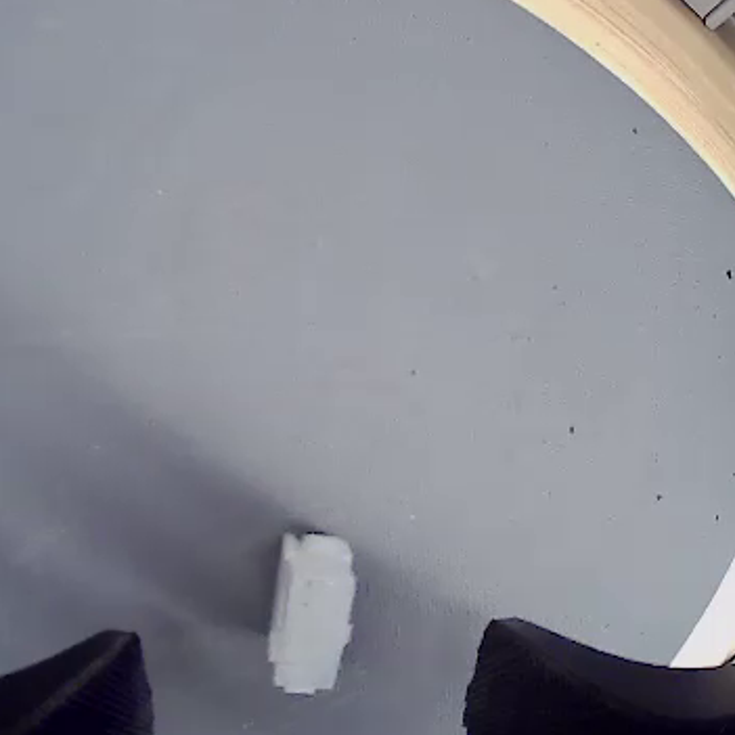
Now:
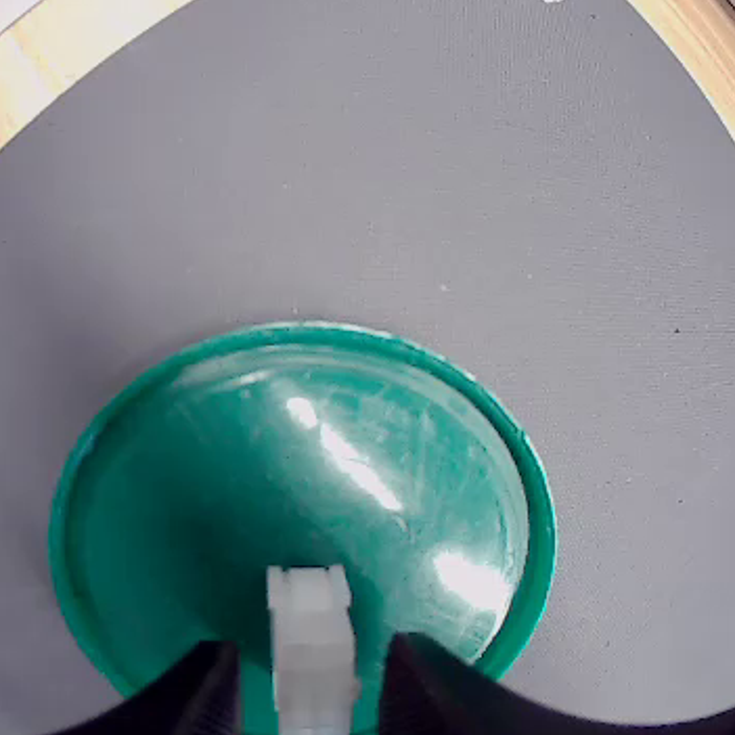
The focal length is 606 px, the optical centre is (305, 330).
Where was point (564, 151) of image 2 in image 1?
out of view
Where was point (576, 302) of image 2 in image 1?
out of view
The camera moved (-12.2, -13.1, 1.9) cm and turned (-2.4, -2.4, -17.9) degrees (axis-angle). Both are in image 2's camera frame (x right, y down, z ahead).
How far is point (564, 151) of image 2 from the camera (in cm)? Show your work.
Same point in image 1: out of view, so can't triangulate
Depth ~ 9.8 cm
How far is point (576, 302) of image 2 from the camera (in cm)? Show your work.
Same point in image 1: out of view, so can't triangulate
Depth ~ 9.6 cm
